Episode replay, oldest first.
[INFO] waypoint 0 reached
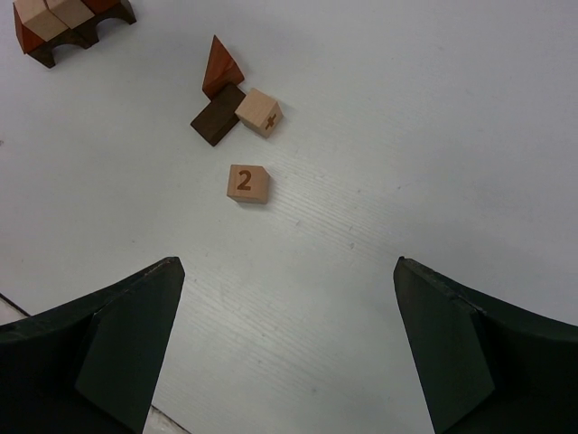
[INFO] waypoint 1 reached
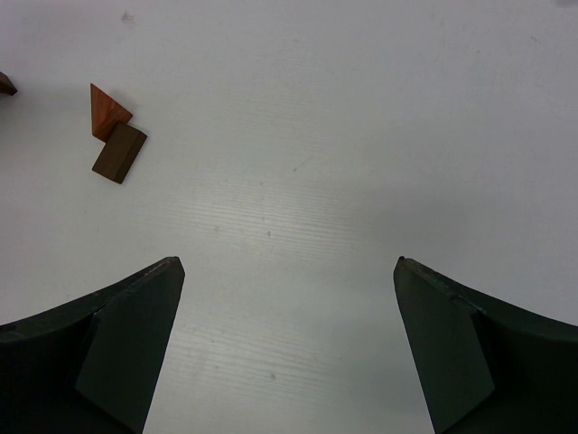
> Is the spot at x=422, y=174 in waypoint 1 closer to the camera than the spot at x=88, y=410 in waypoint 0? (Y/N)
N.
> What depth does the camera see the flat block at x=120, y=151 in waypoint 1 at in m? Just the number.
0.366
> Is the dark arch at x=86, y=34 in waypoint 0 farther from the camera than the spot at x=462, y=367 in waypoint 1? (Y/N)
Y.
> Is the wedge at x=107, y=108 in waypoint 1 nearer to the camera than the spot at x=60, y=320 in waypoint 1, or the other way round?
spot at x=60, y=320 in waypoint 1
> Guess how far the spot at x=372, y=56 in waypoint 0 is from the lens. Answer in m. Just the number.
0.345
